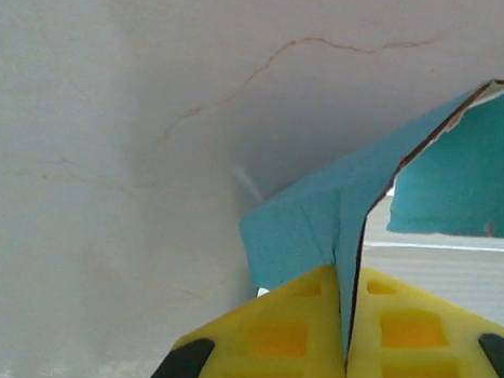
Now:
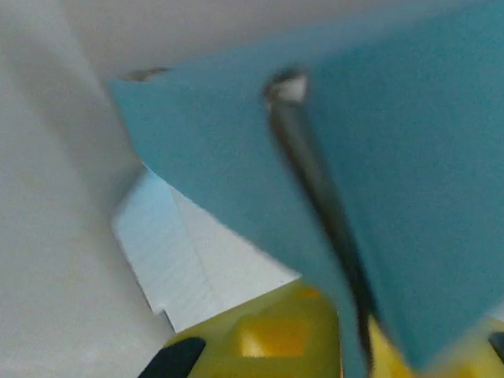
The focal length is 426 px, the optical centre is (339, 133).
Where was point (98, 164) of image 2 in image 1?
hidden
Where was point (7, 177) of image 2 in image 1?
[256, 292]
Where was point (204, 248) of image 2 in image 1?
hidden
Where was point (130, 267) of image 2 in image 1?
hidden
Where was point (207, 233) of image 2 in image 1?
hidden
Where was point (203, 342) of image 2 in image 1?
on the gripper
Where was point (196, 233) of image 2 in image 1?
hidden
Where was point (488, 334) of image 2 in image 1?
on the gripper
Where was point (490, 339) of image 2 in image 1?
on the gripper
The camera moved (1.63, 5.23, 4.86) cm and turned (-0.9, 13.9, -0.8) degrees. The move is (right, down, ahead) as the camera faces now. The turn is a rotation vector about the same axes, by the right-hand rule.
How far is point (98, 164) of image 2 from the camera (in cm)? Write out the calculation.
Match in image 1: hidden, so can't triangulate
Estimated depth ≈ 13.5 cm
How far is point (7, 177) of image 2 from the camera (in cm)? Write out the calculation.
Match in image 1: (256, 292)
Lens distortion: too large to triangulate
Estimated depth ≈ 12.1 cm
